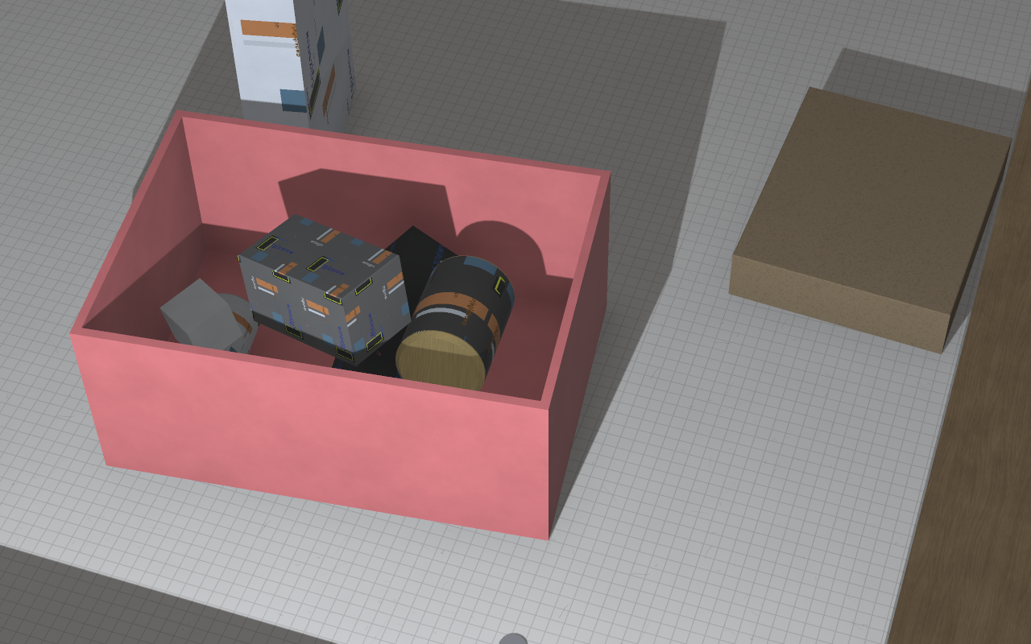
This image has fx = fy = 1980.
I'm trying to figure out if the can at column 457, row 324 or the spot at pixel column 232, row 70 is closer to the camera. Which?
the can at column 457, row 324

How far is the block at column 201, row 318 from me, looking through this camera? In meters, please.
1.64 meters

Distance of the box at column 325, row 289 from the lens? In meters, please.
1.53 meters

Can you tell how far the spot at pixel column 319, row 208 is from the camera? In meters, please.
1.75 meters

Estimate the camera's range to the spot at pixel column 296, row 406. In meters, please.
1.55 meters

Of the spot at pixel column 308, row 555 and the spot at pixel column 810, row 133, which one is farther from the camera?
the spot at pixel column 810, row 133

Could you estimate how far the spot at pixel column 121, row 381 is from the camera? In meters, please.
1.57 meters

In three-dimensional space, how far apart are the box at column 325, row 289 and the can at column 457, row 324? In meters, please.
0.11 meters

